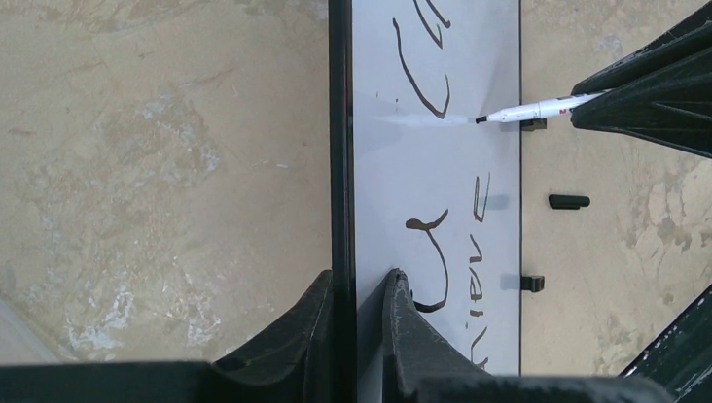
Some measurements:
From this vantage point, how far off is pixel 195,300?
13.7 inches from the camera.
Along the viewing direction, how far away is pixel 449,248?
It's 7.9 inches away.
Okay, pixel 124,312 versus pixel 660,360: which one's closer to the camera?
The closer one is pixel 124,312.
